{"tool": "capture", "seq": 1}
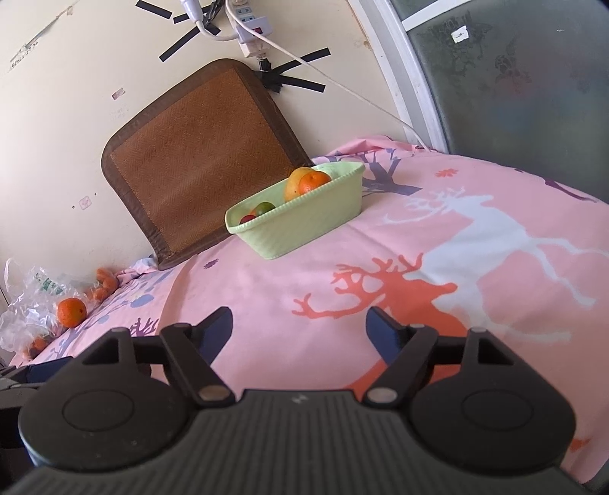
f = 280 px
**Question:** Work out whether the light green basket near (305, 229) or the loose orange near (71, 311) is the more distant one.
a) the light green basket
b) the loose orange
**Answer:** b

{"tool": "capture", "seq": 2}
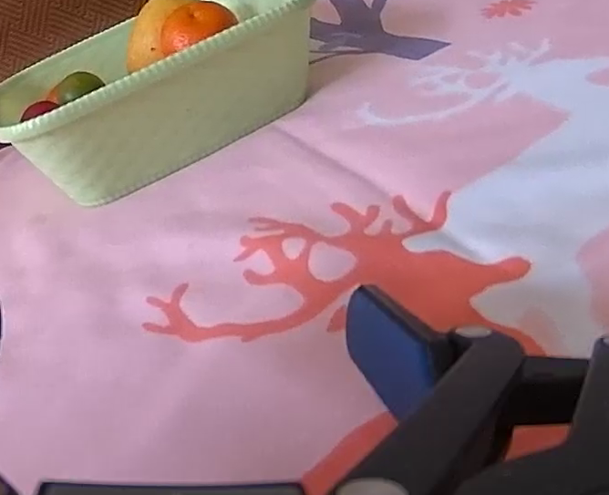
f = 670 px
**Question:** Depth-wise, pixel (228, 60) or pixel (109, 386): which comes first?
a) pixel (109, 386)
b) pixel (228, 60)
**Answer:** a

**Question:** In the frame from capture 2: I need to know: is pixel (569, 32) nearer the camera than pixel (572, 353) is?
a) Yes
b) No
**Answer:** b

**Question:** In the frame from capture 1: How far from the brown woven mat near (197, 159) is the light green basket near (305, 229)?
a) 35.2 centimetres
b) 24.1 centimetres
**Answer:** a

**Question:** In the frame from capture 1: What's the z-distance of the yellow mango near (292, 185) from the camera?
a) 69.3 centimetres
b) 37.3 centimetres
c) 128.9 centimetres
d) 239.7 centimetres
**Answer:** b

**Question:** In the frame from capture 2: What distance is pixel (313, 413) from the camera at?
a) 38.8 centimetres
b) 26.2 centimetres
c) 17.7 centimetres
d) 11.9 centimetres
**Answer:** c

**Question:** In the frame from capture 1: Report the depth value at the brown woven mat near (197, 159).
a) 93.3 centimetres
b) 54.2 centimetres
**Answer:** b

